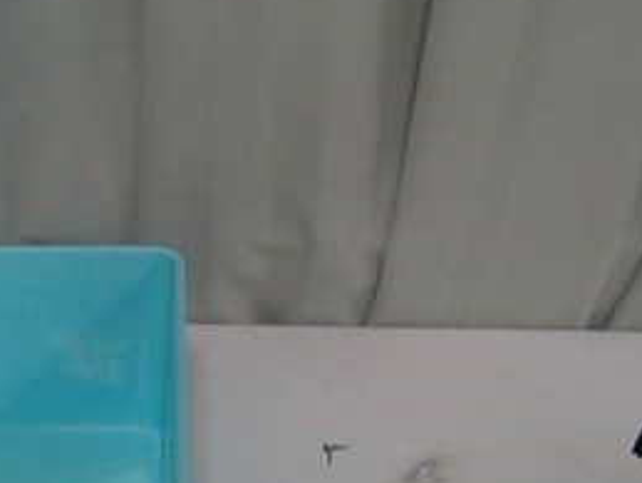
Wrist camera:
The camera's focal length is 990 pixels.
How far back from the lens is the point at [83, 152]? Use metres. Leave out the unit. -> 0.501
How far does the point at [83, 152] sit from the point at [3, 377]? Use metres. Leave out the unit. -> 0.122
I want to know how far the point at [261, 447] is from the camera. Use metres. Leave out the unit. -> 0.490
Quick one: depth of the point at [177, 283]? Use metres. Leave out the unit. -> 0.428
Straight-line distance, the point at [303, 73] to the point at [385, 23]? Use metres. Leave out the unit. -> 0.045
